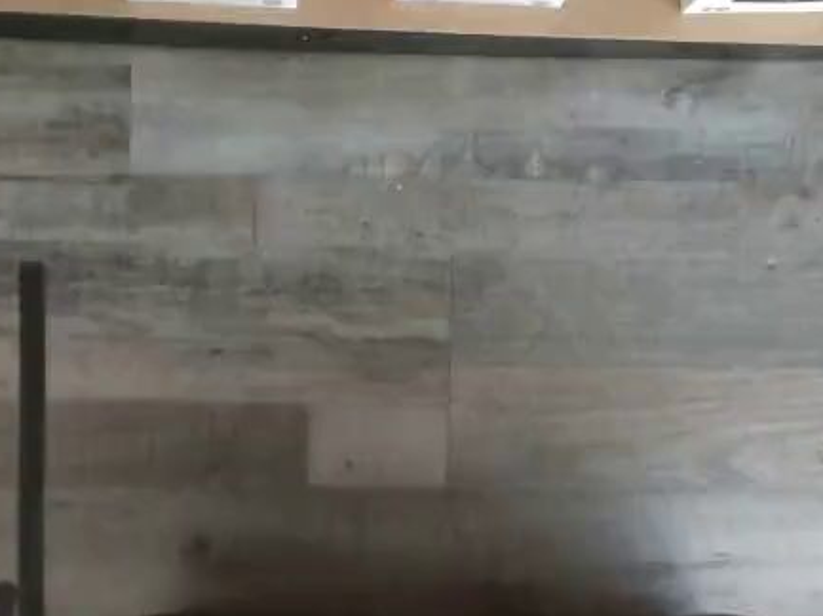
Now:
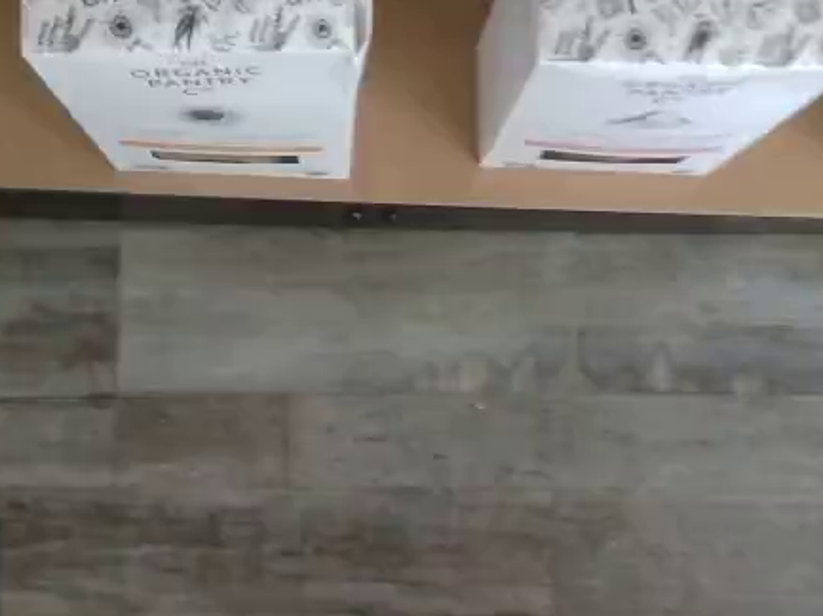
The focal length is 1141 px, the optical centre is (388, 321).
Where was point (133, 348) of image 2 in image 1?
[141, 141]
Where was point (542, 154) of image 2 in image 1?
out of view
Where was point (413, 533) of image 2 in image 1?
[348, 279]
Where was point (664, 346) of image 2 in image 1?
[538, 144]
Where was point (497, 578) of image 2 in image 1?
[408, 312]
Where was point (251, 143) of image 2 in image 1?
out of view
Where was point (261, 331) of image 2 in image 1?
[236, 130]
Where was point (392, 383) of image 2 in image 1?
[333, 169]
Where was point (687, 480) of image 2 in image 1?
[551, 242]
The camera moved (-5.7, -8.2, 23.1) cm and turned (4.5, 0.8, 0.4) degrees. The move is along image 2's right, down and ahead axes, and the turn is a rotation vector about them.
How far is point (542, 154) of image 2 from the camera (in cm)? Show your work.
In image 1: out of view, so can't triangulate
Depth ≈ 55.8 cm
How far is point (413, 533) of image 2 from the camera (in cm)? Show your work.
In image 1: (348, 279)
Lens distortion: small
With the camera's turn undone = (348, 279) rotated by (-4.5, -0.8, -0.4) degrees = (332, 369)
Shift in y = 369 − 533 = -164 px
Pixels from centre = 369 − 321 = 48 px
Depth = (focal length × move down − pixels from centre × move ahead) / shift = (1141 × (-8.2) − 48 × 23.1) / (-164) = (-9356.2 − 1108.8) / (-164) = -10465 / (-164) = 63.8 cm
